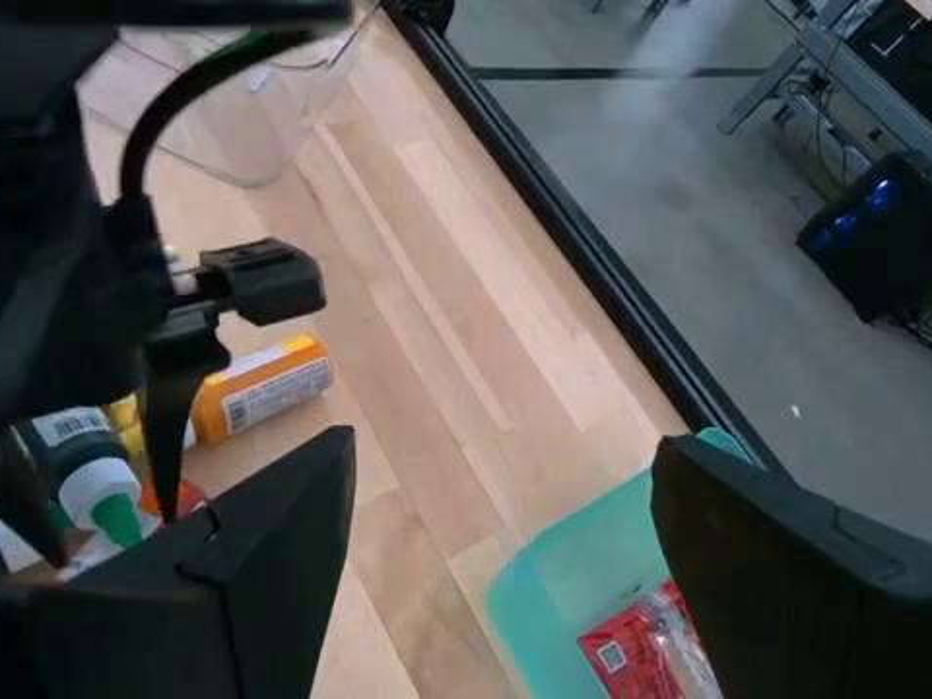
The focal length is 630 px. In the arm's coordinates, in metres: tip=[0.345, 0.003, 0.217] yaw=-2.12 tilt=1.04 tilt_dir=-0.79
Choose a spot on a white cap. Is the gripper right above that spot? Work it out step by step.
White cap: at (105, 478)
Spot straight below the gripper: (280, 671)
Gap right in the image ≈ -0.088 m
Gap up in the image ≈ 0.058 m
Image right, in the arm's axes = (cos(yaw), sin(yaw)) = (cos(-2.12), sin(-2.12)) = (-0.522, -0.853)
Image up, in the arm's axes = (-sin(yaw), cos(yaw)) = (0.853, -0.522)
Move = gap right * image right + gap up * image up = -0.088 * (-0.522, -0.853) + 0.058 * (0.853, -0.522) = (0.095, 0.045) m
Goal = tip + move = (0.345, 0.003) + (0.095, 0.045) = (0.440, 0.048) m
Distance to move = sqrt(0.095^2 + 0.045^2) = 0.105 m
Lined up (within 0.02 m)? 0.105 >= 0.02, so no
